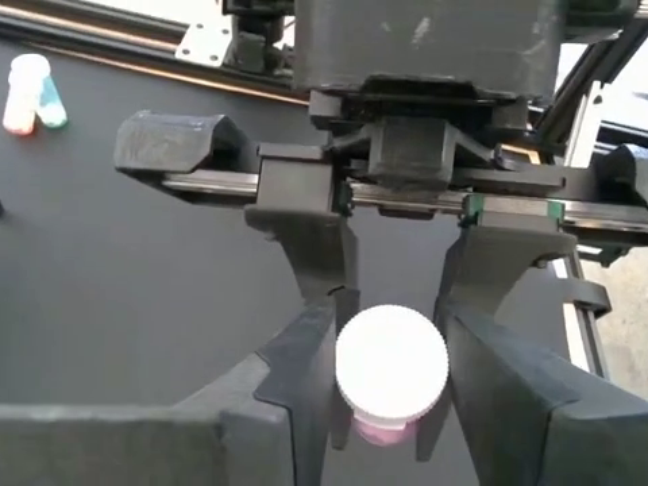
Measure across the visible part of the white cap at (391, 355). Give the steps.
Real span ≈ 2.7 cm
Opposite edges: (391, 305), (391, 428)
Apparent span = 428 - 305 = 123 px
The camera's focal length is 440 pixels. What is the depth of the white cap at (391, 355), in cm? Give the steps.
Distance = focal length · real span / apparent span = 440 · 2.7 / 123 = 9.7 cm
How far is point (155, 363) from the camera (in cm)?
31.6
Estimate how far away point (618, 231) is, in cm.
13.1
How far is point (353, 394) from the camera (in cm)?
9.6
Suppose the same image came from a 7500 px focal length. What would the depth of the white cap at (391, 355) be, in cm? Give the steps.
Distance = focal length · real span / apparent span = 7500 · 2.7 / 123 = 164.6 cm
